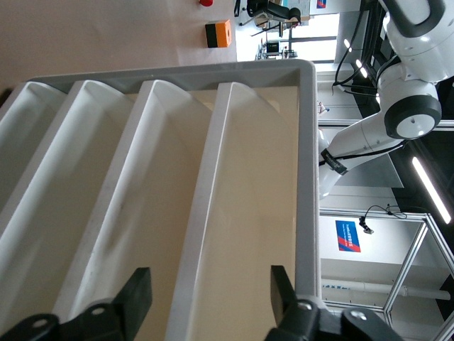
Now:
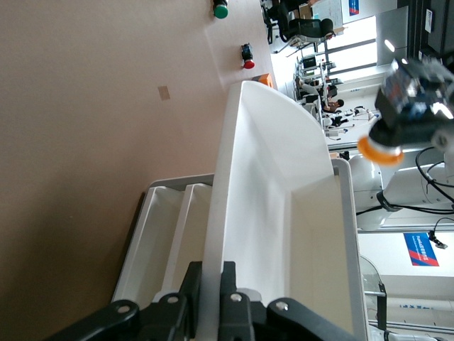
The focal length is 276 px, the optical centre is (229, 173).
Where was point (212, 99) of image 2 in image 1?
[151, 18]
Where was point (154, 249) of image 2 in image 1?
[12, 168]
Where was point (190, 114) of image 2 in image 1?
[114, 18]
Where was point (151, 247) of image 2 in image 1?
[7, 165]
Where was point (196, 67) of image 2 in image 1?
out of view
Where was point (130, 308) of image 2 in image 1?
on the gripper
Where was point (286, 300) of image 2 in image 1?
on the gripper
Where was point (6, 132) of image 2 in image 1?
out of view
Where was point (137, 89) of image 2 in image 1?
out of view
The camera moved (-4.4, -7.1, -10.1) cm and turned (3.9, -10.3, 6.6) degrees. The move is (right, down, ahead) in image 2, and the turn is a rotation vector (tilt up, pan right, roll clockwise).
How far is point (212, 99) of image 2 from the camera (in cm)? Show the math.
In image 1: (151, 18)
Lens distortion: small
Corrected for the turn = (151, 18) rotated by (-3.9, 10.3, -6.6) degrees = (189, 53)
Disparity in y = 53 - 99 = -46 px
Pixels from centre = 53 - 173 = -120 px
Depth = (focal length · move down - pixels from centre · move ahead) / disparity = (276 · (-7.1) - (-120) · (-10.1)) / (-46) = (-1959.6 - 1212) / (-46) = -3171.6 / (-46) = 68.9 cm
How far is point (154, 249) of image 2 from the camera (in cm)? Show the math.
In image 1: (12, 168)
Lens distortion: small
Corrected for the turn = (12, 168) rotated by (-3.9, 10.3, -6.6) degrees = (84, 206)
Disparity in x = 84 - 154 = -70 px
Pixels from centre = 84 - 229 = -145 px
Depth = (focal length · move right - pixels from centre · move ahead) / disparity = (276 · (-4.4) - (-145) · (-10.1)) / (-70) = (-1214.4 - 1464.5) / (-70) = -2678.9 / (-70) = 38.3 cm
